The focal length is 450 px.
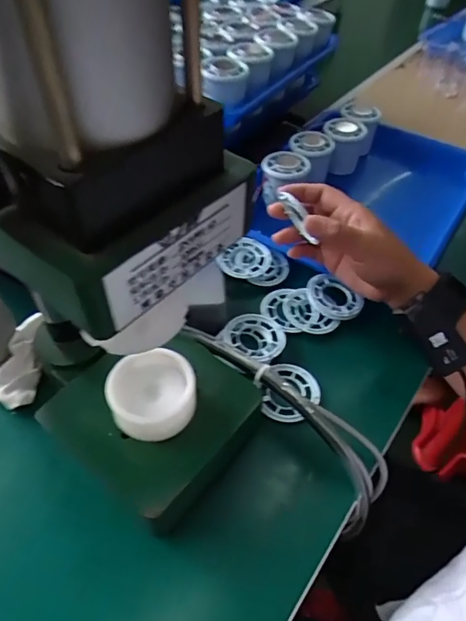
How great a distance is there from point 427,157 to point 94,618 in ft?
2.254

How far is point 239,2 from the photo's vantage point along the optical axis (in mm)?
652

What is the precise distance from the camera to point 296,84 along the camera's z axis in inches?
27.12

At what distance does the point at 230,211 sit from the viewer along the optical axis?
18.9 cm

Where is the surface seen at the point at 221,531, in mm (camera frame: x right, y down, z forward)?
(-9, 180, 363)

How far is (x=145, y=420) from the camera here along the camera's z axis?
302 mm

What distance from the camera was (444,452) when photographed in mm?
1120

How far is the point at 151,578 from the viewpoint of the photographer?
34.4 centimetres

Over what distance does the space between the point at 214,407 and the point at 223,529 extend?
0.108 metres

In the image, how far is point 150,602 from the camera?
0.336 metres

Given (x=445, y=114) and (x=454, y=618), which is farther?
(x=445, y=114)

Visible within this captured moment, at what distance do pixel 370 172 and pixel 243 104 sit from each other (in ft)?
0.871

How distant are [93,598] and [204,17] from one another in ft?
2.291

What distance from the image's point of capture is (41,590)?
32.5 cm

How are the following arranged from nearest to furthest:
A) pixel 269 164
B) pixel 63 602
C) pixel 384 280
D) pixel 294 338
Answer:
pixel 63 602, pixel 384 280, pixel 294 338, pixel 269 164

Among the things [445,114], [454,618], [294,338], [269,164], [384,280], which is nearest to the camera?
[454,618]

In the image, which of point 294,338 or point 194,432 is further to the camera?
point 294,338

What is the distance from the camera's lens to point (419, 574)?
45.8cm

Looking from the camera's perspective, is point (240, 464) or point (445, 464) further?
point (445, 464)

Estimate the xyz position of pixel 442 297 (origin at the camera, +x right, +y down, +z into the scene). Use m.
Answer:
(0.180, -0.011, 0.382)

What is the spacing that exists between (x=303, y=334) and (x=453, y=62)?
771mm

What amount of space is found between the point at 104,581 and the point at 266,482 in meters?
0.143

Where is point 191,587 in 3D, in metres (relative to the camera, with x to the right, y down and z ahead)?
(-0.032, 0.213, 0.343)
